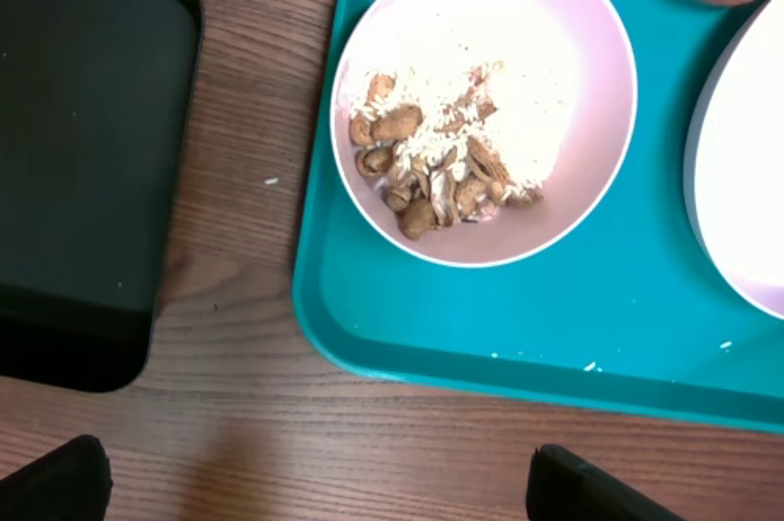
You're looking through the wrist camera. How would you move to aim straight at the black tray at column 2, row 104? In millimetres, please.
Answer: Go 144 mm left and 44 mm up.
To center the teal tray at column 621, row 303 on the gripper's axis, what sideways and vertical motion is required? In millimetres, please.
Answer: Move the gripper 162 mm right and 57 mm down.
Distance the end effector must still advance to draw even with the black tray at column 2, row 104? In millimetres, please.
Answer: The black tray at column 2, row 104 is 171 mm ahead.
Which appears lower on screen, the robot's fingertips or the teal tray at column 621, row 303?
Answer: In the shot, the robot's fingertips appear lower than the teal tray at column 621, row 303.
